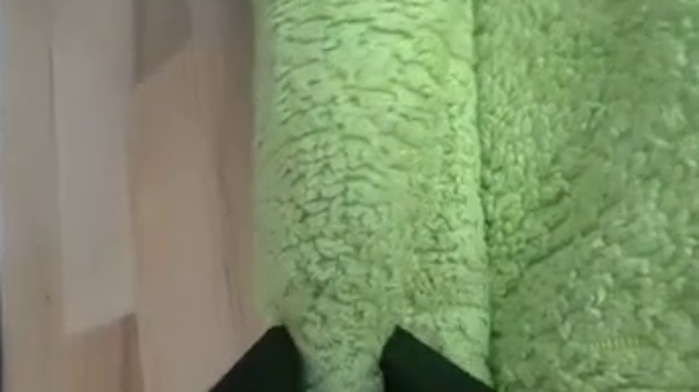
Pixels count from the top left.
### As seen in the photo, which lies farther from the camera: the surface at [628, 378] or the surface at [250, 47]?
surface at [250, 47]

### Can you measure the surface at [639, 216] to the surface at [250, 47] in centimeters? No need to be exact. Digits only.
7

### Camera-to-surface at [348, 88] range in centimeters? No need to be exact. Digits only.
11

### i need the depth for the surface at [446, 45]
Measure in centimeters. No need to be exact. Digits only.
11

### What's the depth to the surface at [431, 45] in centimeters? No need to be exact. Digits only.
11

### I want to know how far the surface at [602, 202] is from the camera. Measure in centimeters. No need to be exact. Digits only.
10

